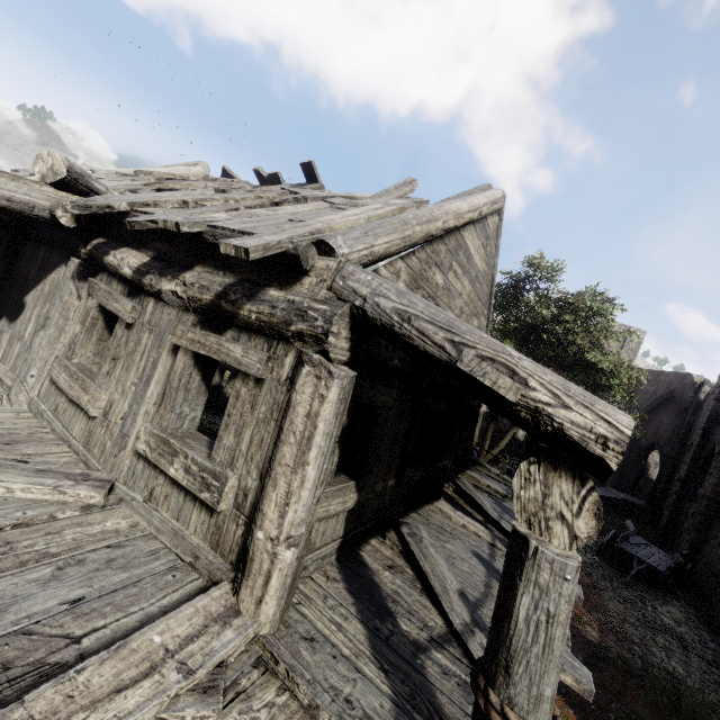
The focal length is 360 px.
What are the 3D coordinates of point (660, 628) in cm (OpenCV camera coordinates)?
(826, 737, 988)

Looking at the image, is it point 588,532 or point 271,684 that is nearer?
point 588,532

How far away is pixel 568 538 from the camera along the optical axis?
2277mm

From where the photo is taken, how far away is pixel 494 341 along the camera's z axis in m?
2.64

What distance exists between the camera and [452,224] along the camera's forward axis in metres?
5.16

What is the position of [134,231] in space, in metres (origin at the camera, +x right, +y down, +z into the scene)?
(-3.05, -1.74, 4.87)

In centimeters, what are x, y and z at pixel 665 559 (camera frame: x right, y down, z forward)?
(1136, 743, 1339)

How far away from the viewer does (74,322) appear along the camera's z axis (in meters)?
5.26

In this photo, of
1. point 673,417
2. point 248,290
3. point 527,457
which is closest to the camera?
point 527,457

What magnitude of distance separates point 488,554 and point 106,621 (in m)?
5.44

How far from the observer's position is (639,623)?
975 cm

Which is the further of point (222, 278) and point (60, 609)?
point (222, 278)

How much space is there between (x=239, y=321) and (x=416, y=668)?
360 centimetres

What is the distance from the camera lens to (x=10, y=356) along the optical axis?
574 cm

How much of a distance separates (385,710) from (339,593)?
116 centimetres

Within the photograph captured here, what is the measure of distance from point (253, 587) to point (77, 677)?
3.62ft

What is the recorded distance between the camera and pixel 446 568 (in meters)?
4.74

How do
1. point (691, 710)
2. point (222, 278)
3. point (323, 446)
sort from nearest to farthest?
point (323, 446) → point (222, 278) → point (691, 710)

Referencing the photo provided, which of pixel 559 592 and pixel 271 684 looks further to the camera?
pixel 271 684

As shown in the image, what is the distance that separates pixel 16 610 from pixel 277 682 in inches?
74.0

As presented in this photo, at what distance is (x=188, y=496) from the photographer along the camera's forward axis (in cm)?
355

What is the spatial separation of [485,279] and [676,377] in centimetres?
2582

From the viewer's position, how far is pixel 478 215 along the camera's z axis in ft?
19.5
